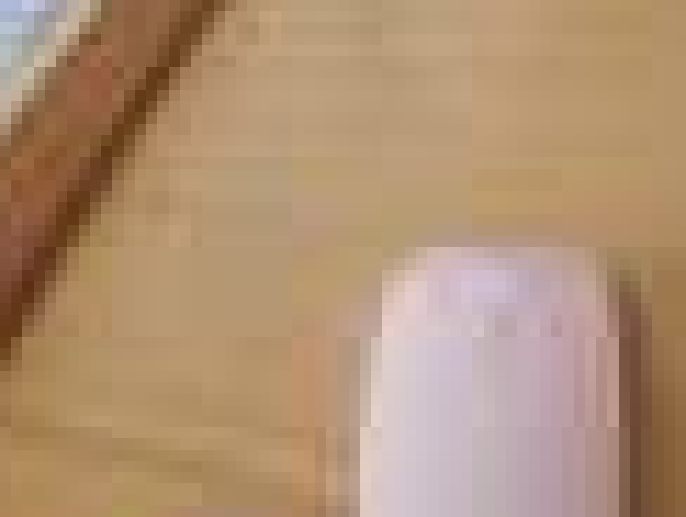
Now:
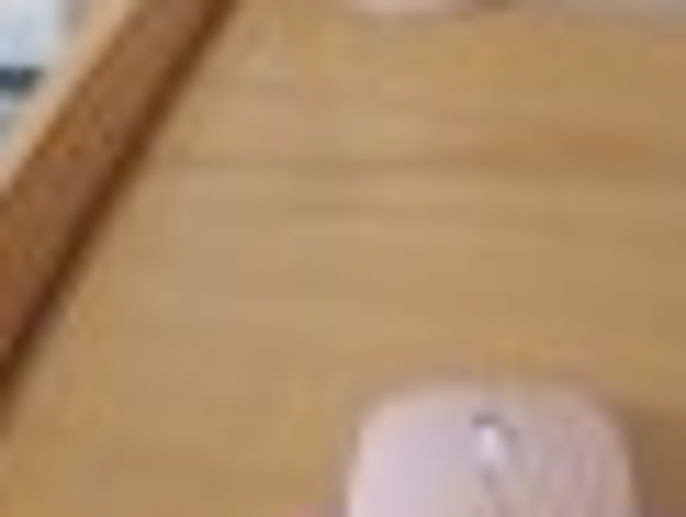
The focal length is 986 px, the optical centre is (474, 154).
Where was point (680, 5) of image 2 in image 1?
out of view
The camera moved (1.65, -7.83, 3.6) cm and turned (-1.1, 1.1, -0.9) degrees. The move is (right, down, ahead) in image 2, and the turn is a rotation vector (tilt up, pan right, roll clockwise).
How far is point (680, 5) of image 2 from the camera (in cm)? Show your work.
In image 1: out of view, so can't triangulate
Depth by eye ≈ 42.2 cm
